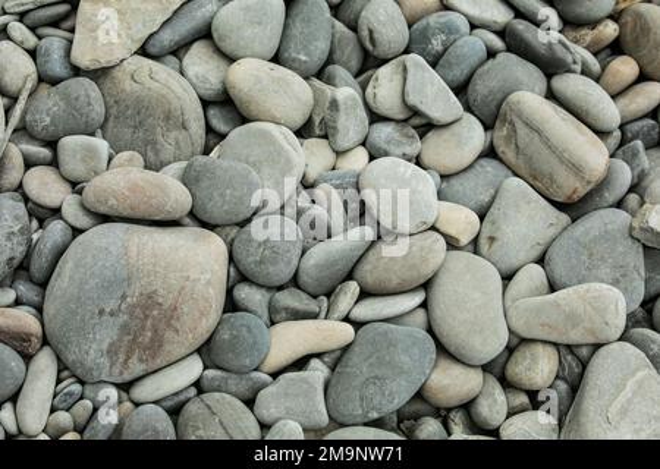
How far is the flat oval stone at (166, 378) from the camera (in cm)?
85.2
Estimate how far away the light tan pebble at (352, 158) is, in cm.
94.4
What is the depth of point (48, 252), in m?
0.875
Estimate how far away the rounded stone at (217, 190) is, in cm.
88.7
